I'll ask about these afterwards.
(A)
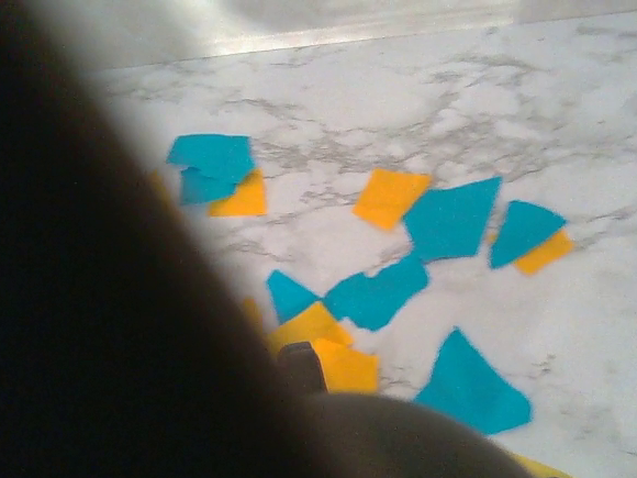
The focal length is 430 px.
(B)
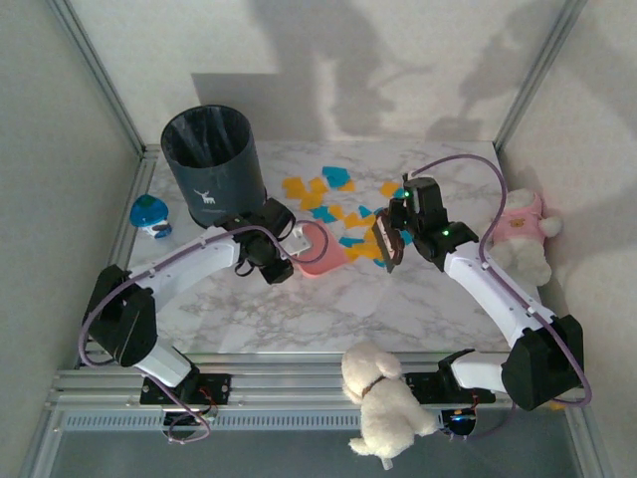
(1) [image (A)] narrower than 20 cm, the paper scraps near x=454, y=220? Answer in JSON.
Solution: {"value": true}
